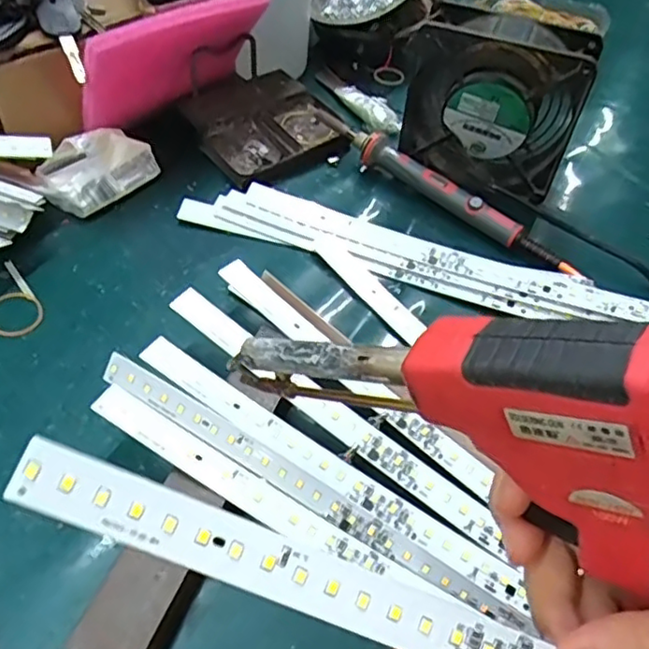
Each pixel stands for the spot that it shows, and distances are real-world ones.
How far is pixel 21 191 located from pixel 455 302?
30.0cm

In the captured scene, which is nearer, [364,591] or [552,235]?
[364,591]

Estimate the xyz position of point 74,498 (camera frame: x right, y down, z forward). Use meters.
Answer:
(-0.068, 0.048, 0.174)

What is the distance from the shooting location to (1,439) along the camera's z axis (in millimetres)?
336

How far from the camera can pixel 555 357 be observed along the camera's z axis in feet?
0.532

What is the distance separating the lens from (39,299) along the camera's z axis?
40.2cm

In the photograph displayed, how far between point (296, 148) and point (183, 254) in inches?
5.41

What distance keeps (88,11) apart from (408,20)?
31.1 centimetres

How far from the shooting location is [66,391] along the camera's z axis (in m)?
0.356

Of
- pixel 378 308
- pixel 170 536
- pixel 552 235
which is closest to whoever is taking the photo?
pixel 170 536

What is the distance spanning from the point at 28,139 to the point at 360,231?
23.6cm

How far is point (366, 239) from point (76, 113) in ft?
0.776

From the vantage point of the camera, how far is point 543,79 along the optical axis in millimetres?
445

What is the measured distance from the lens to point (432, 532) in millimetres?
308

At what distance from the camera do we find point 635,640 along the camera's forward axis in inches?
6.91

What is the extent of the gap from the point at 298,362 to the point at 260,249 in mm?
219

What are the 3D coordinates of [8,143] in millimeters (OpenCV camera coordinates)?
(-213, -122, 428)

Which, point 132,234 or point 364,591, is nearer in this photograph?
point 364,591

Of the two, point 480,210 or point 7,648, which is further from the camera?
point 480,210

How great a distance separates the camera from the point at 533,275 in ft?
1.360

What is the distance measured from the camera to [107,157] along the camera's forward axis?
1.518 ft

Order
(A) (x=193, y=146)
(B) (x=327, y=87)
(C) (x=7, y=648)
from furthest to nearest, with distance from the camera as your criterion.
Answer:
(B) (x=327, y=87) > (A) (x=193, y=146) > (C) (x=7, y=648)

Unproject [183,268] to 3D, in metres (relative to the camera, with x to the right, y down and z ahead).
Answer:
(-0.095, -0.038, 0.430)
